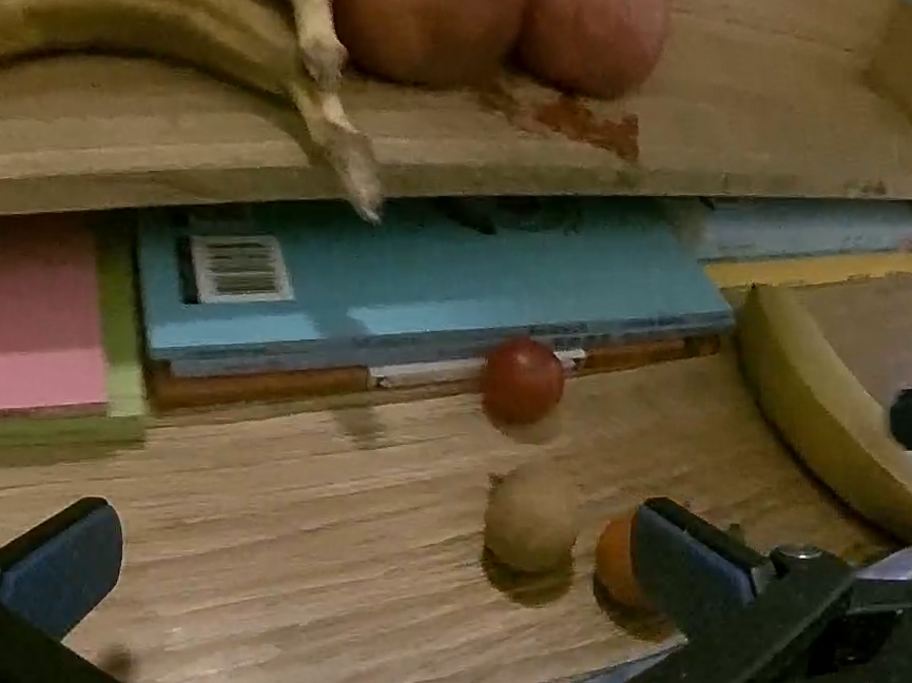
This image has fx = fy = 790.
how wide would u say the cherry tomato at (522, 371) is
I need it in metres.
0.026
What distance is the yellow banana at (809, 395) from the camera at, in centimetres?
24.2
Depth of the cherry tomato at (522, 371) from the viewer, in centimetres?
23.6
